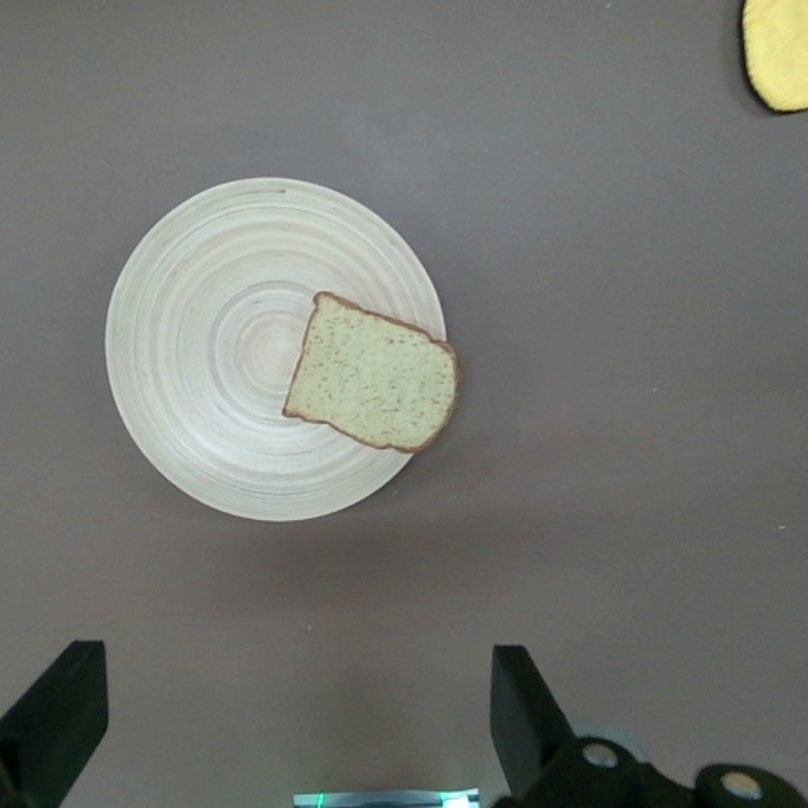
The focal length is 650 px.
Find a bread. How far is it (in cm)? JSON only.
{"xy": [374, 377], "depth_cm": 55.6}
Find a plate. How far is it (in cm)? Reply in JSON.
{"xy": [209, 312], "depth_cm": 58.8}
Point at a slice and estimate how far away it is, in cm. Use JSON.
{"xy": [803, 63], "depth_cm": 51.6}
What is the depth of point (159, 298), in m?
0.575
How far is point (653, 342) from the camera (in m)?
0.579
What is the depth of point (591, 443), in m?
0.599
